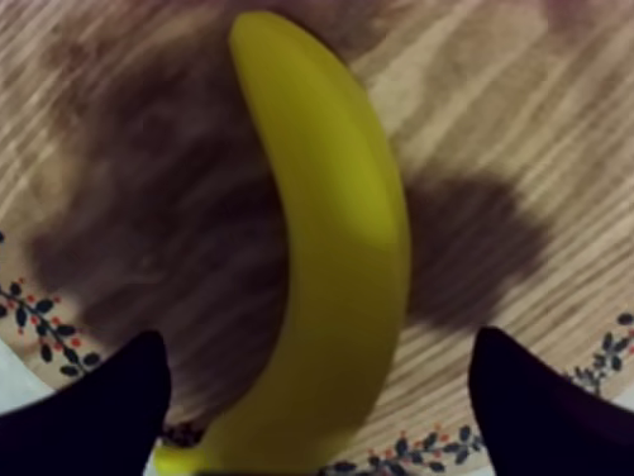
<question>As seen in the photo, which lies farther from the camera: pixel 175,427 or the banana seen at 330,241?</question>
<answer>pixel 175,427</answer>
<question>From this vantage point, how far off is pixel 15,232? Report lengths in centimetres.</question>
<answer>13.7 centimeters</answer>
<question>For the log: distance between pixel 275,327 and pixel 8,319? Report lengths in centimetres.</question>
<answer>9.6 centimeters</answer>
<question>Pixel 244,56 — depth? Report lengths in centimetres.</question>
<answer>10.4 centimeters</answer>
<question>Camera-to-pixel 75,108 range? Report lengths in centimetres.</question>
<answer>12.6 centimeters</answer>
<question>How far is pixel 275,327 from where the picture was taken? Report lengths in centimetres.</question>
<answer>15.4 centimeters</answer>
<question>Which is the more faraway one, pixel 8,319 or pixel 403,25?</question>
<answer>pixel 8,319</answer>
